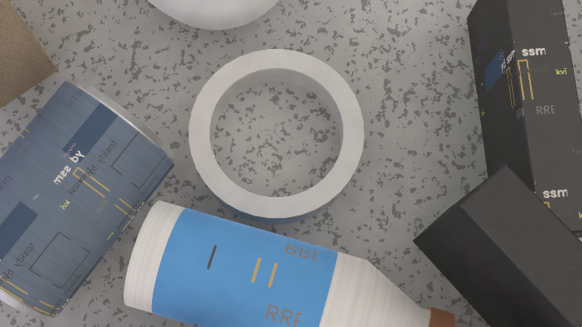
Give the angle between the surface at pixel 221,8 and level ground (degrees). 81°
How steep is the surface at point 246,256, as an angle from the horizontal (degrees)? 22°
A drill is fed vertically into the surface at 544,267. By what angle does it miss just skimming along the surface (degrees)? 90°
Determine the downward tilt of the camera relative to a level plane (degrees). 77°
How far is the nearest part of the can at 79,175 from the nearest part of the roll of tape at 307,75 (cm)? 1.0 centimetres
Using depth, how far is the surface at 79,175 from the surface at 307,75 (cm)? 14.2 centimetres
